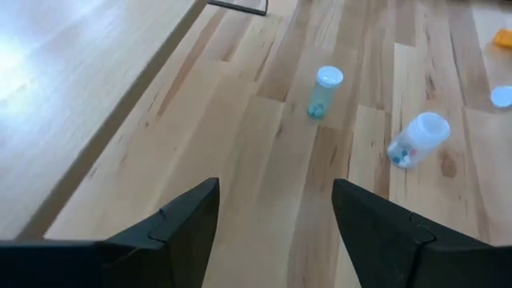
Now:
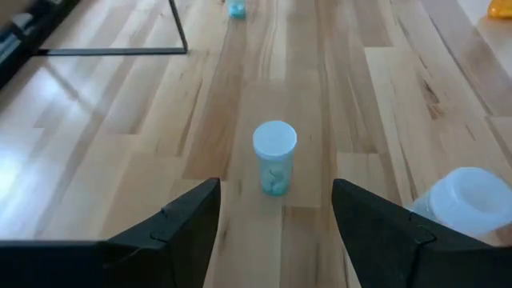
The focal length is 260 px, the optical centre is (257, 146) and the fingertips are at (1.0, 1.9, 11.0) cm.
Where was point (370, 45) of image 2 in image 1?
[399, 42]
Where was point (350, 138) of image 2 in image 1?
[368, 98]
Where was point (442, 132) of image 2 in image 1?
[429, 108]
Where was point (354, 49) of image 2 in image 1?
[387, 42]
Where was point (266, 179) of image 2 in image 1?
[314, 103]
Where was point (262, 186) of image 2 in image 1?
[308, 110]
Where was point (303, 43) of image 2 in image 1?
[351, 29]
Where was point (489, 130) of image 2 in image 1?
[461, 116]
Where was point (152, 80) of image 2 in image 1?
[239, 29]
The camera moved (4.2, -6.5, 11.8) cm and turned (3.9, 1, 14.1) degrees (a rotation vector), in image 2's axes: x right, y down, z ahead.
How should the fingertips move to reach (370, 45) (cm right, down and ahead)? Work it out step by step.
Same point in image 1: (399, 42)
Lens distortion: small
With the camera's turn undone = (399, 42) rotated by (-3.9, -1, -14.1) degrees = (363, 33)
Parallax in y = 33 − 45 = -12 px
Pixels from centre = 33 − 146 = -113 px
Depth = (focal length × move down − pixels from centre × move ahead) ÷ parallax = (260 × (-6.5) − (-113) × 11.8) ÷ (-12) = (-1690 − (-1333.4)) ÷ (-12) = -356.6 ÷ (-12) = 29.7 cm
Right of the camera ≈ 13.0 cm
Down from the camera ≈ -11.7 cm
Offset = (right, down, depth) − fingertips = (13.0, -11.7, 29.7) − (1.0, 1.9, 11.0) = (12.0, -13.6, 18.7) cm
Would the fingertips close on that exact spot? no
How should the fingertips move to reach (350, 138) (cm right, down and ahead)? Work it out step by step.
Same point in image 1: (368, 98)
Lens distortion: small
With the camera's turn undone = (368, 98) rotated by (-3.9, -1, -14.1) degrees = (349, 92)
Parallax in y = 92 − 138 = -46 px
Pixels from centre = 92 − 146 = -54 px
Depth = (focal length × move down − pixels from centre × move ahead) ÷ parallax = (260 × (-6.5) − (-54) × 11.8) ÷ (-46) = (-1690 − (-637.2)) ÷ (-46) = -1052.8 ÷ (-46) = 22.9 cm
Right of the camera = (x − centre x) × depth ÷ focal length = (350 − 257) × 22.9 ÷ 260 = 8.2 cm
Down from the camera = (y − centre y) × depth ÷ focal length = (138 − 146) × 22.9 ÷ 260 = -0.7 cm
Offset = (right, down, depth) − fingertips = (8.2, -0.7, 22.9) − (1.0, 1.9, 11.0) = (7.2, -2.6, 11.9) cm
Would the fingertips close on that exact spot? no
